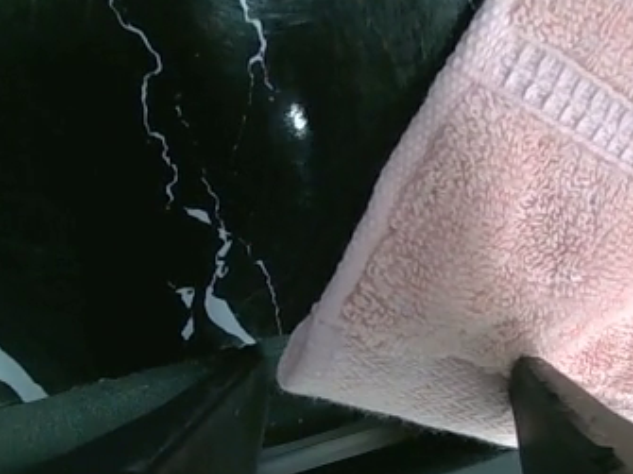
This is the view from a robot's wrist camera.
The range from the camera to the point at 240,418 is 13.0 centimetres.
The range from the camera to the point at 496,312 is 12.9 centimetres.
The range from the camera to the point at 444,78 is 10.9 centimetres.
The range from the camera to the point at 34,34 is 9.6 centimetres.
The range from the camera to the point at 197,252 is 11.5 centimetres.
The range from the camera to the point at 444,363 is 13.3 centimetres.
